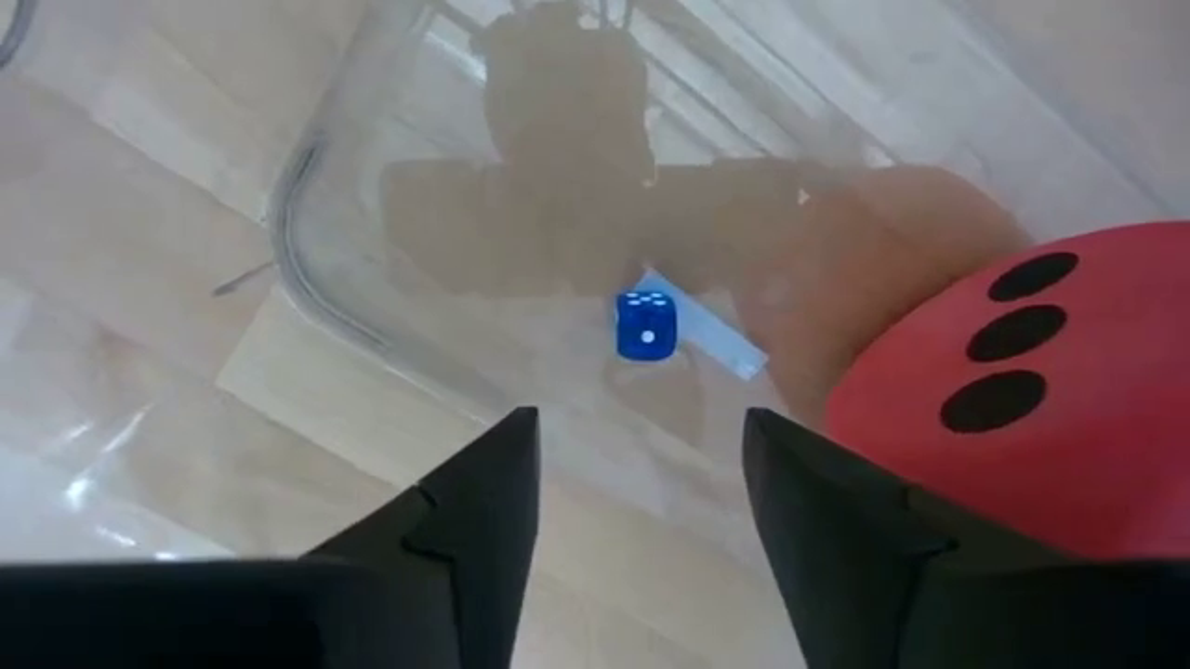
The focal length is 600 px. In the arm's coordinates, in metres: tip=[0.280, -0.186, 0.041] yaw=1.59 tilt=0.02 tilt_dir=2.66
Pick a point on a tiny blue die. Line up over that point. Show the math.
Tiny blue die: pixel (647, 326)
Spot straight below the gripper: (629, 344)
Gap right in the image ≈ 0.004 m
Gap up in the image ≈ 0.005 m
Image right, in the arm's axes = (cos(yaw), sin(yaw)) = (cos(1.59), sin(1.59)) = (-0.019, 1.000)
Image up, in the arm's axes = (-sin(yaw), cos(yaw)) = (-1.000, -0.019)
Move = gap right * image right + gap up * image up = 0.004 * (-0.019, 1.000) + 0.005 * (-1.000, -0.019) = (-0.005, 0.004) m
Goal = tip + move = (0.280, -0.186) + (-0.005, 0.004) = (0.275, -0.182) m
Length of the move = sqrt((-0.005)^2 + 0.004^2) = 0.006 m
Already lined up (within 0.02 m)? 0.006 < 0.02, so yes
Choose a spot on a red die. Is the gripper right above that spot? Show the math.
Red die: pixel (1014, 402)
Spot straight below the gripper: (629, 344)
Gap right in the image ≈ 0.061 m
Gap up in the image ≈ 0.010 m (measured parallel to the ground, though from here the point appears below the landing spot)
Image right, in the arm's axes = (cos(yaw), sin(yaw)) = (cos(1.59), sin(1.59)) = (-0.019, 1.000)
Image up, in the arm's axes = (-sin(yaw), cos(yaw)) = (-1.000, -0.019)
Move = gap right * image right + gap up * image up = 0.061 * (-0.019, 1.000) + 0.010 * (-1.000, -0.019) = (-0.011, 0.061) m
Goal = tip + move = (0.280, -0.186) + (-0.011, 0.061) = (0.269, -0.125) m
Length of the move = sqrt((-0.011)^2 + 0.061^2) = 0.062 m
Lined up (within 0.02 m)? 0.062 >= 0.02, so no
